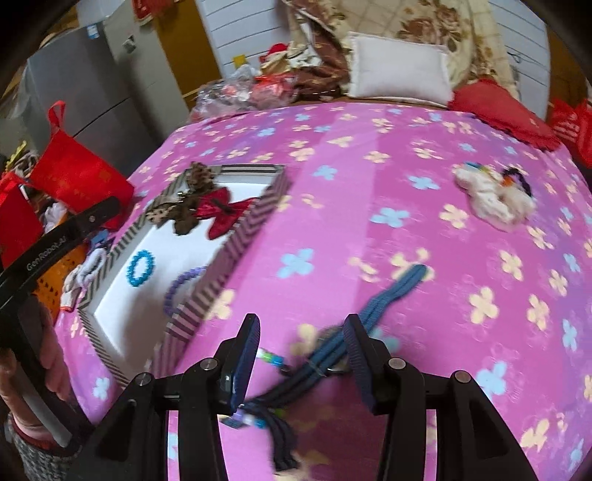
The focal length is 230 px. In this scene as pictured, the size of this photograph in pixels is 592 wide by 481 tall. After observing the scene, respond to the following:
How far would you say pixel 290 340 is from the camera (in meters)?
0.188

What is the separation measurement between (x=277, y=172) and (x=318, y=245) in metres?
0.134

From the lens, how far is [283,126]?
1.595ft

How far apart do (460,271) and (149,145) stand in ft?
5.255

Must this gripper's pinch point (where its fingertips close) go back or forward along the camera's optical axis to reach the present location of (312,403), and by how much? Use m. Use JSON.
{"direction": "forward", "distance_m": 0.023}

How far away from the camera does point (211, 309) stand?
0.727 ft

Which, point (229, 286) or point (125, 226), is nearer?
point (229, 286)

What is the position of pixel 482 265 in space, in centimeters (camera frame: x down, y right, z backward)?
(0.4, 19.4, -18.3)

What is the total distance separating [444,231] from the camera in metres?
0.219

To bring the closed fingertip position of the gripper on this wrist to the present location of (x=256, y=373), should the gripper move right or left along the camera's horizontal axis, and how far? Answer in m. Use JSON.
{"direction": "left", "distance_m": 0.036}

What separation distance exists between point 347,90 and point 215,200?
73.9cm

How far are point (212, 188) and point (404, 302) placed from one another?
0.329 metres

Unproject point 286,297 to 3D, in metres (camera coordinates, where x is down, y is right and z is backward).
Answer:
(0.033, -0.011, -0.214)

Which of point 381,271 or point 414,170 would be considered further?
point 414,170

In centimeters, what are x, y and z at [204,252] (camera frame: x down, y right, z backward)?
(-1.3, -11.9, -27.2)

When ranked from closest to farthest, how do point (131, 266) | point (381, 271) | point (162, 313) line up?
point (381, 271), point (162, 313), point (131, 266)

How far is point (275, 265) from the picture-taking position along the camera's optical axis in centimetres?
23.8

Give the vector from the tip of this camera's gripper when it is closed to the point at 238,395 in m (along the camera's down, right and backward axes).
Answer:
(0.012, -0.023, 0.058)

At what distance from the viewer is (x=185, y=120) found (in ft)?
3.897

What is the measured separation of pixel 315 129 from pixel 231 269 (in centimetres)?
37.5

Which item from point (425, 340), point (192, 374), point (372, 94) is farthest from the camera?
point (372, 94)

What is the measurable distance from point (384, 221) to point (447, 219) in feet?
0.267

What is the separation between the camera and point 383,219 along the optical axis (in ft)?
0.809

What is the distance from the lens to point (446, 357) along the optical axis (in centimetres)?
14.7

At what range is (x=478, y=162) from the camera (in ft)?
0.932

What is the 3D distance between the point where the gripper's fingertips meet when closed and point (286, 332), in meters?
0.069

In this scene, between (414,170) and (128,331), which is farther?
(414,170)
